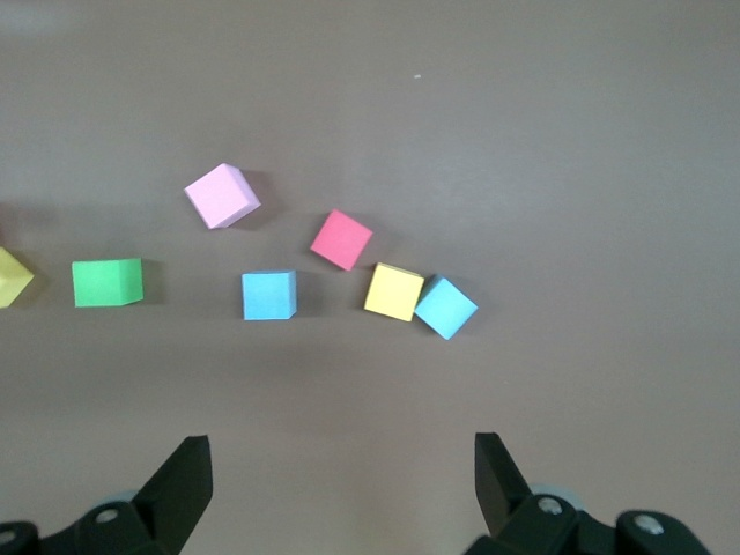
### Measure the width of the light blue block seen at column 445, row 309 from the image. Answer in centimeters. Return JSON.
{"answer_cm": 6.8}

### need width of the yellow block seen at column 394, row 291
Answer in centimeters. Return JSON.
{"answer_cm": 6.5}

